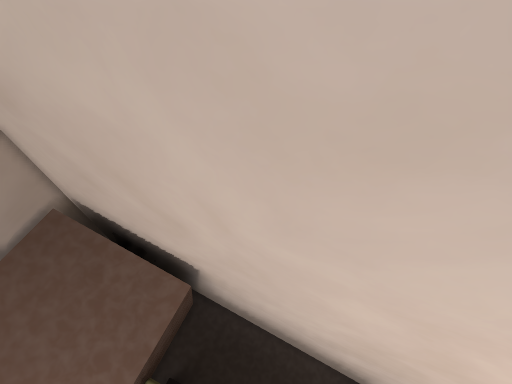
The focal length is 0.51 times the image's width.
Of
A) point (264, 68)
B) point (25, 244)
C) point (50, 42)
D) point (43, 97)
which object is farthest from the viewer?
point (25, 244)

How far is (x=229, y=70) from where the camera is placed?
9.80 inches

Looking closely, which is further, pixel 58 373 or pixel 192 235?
pixel 58 373

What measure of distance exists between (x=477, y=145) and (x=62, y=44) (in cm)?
45.2

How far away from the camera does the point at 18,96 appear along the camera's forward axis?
1.744 feet

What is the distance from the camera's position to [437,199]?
259mm

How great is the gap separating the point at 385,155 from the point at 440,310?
1.158ft

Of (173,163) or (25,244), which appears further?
(25,244)

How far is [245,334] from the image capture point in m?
1.884

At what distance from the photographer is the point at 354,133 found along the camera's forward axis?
24.2cm

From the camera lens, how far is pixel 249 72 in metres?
0.241

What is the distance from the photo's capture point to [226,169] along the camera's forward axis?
15.47 inches

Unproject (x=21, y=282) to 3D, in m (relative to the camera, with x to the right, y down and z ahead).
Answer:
(-0.844, 0.326, 0.965)

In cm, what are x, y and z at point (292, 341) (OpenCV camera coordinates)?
(23.4, 95.8, 171.8)

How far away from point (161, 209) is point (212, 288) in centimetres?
88.3

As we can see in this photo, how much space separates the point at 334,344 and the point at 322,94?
118.7 centimetres

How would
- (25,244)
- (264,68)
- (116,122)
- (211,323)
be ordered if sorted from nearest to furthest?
(264,68) < (116,122) < (25,244) < (211,323)

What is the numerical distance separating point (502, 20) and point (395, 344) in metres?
0.798

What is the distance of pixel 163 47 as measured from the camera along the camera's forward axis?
0.863 feet

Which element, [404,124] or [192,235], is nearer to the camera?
[404,124]

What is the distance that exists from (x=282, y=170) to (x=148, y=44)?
0.197 m

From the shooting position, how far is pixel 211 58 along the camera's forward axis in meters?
0.247

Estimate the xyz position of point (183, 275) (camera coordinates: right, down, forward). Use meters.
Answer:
(-0.423, 0.487, 1.565)
